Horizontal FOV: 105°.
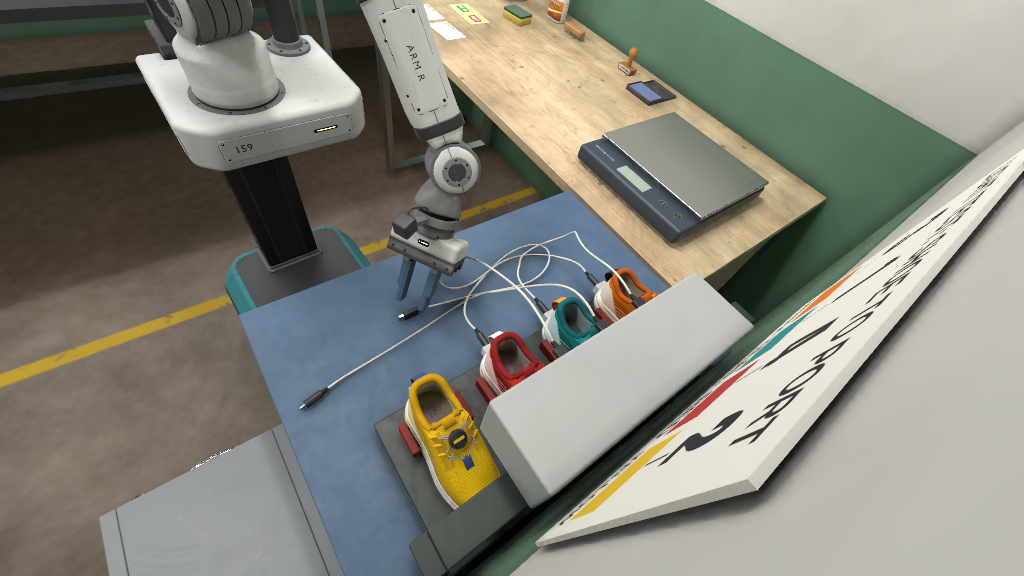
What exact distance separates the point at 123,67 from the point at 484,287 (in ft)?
9.483

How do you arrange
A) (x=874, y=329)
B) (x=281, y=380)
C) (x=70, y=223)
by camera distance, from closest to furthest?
1. (x=874, y=329)
2. (x=281, y=380)
3. (x=70, y=223)

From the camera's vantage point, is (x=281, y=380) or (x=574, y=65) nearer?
(x=281, y=380)

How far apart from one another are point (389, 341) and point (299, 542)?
0.370m

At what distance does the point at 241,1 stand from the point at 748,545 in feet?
3.003

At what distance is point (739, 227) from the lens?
99.5cm

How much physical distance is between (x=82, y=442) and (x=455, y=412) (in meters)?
1.453

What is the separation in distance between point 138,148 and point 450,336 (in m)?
2.231

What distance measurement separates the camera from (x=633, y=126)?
3.492 feet

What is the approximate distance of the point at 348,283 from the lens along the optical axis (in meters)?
0.703

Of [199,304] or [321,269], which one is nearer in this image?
[321,269]

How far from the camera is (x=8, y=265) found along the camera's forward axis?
147.7 centimetres

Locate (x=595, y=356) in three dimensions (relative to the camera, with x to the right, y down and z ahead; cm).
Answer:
(9.1, 7.4, 43.2)

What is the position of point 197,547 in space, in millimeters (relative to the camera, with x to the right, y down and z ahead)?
(-504, 416, 638)

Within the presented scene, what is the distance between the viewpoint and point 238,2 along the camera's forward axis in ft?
2.128

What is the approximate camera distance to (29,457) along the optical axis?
3.807 ft

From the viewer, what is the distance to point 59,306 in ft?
4.671

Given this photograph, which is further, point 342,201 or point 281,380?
point 342,201

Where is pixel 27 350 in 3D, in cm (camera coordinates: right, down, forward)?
(-160.9, 20.8, 132.3)

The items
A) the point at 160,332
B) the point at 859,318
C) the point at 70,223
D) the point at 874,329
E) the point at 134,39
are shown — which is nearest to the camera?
the point at 874,329

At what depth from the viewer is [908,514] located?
60mm

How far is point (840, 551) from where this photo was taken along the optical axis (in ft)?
0.210

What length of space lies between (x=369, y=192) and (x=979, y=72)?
81.81 inches
